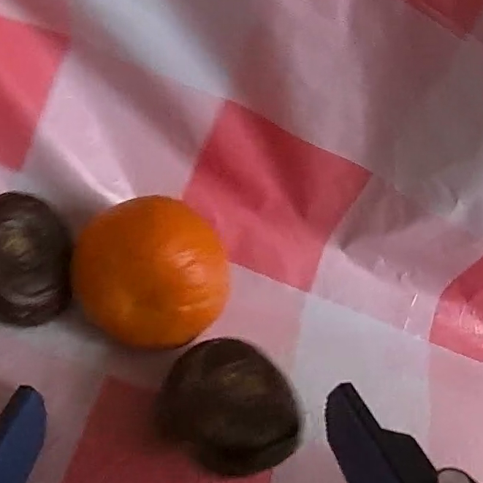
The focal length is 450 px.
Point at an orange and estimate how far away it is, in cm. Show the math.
Location: (151, 272)
Edge pixels: (72, 273), (229, 273)
Size in pixels = 229 − 72 = 157 px
Physical size ≈ 4.6 cm
Depth = focal length × physical size / size in pixels = 450 × 4.6 / 157 = 13.2 cm
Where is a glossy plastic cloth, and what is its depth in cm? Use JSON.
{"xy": [248, 38], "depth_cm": 12.4}
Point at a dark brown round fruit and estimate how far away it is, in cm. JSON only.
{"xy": [14, 258], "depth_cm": 12.7}
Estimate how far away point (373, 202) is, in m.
0.153
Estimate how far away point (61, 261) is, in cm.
13.2
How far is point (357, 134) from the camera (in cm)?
13.7
